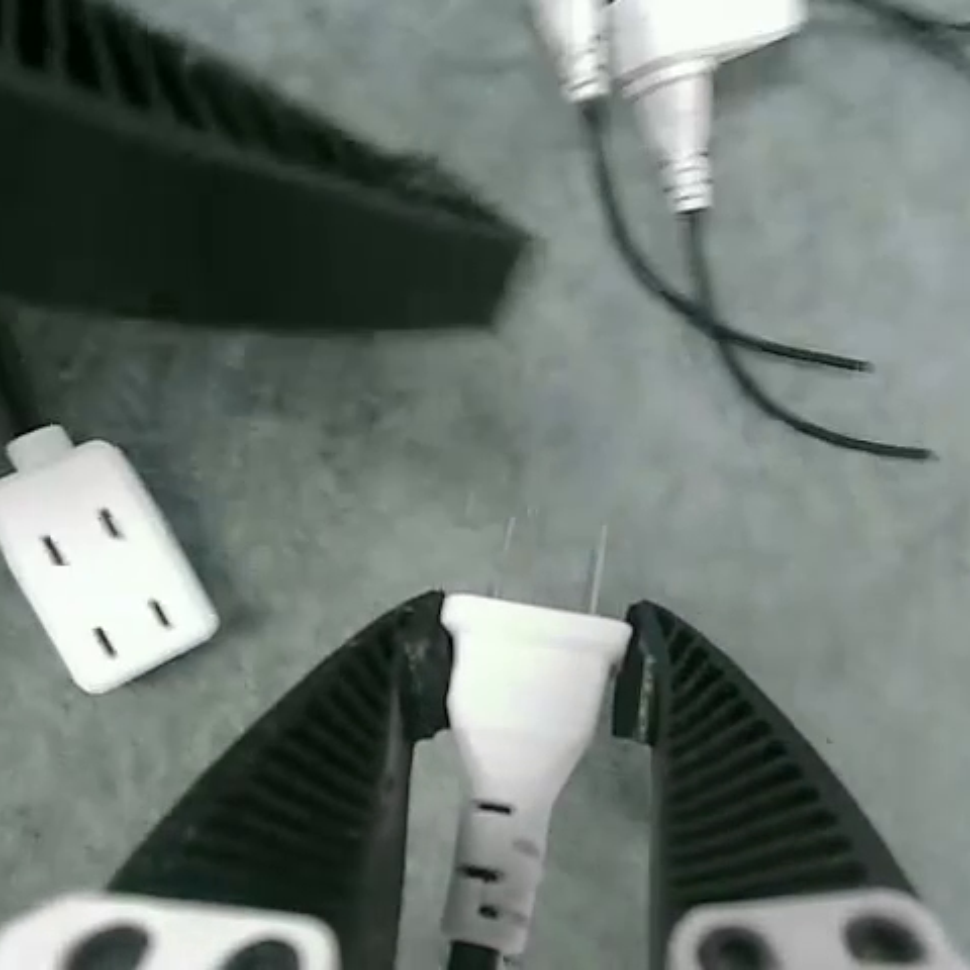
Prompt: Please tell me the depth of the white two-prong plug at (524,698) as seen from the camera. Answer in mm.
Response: The distance from the camera to the white two-prong plug at (524,698) is 119 mm.

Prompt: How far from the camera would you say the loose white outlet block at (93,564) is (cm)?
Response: The camera sees the loose white outlet block at (93,564) at a depth of 20.0 cm.

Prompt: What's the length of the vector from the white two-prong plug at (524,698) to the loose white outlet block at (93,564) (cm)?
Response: The distance separating the white two-prong plug at (524,698) and the loose white outlet block at (93,564) is roughly 12.6 cm.

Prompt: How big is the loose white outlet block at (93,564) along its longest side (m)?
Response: Physically, the loose white outlet block at (93,564) is about 0.057 m in length.

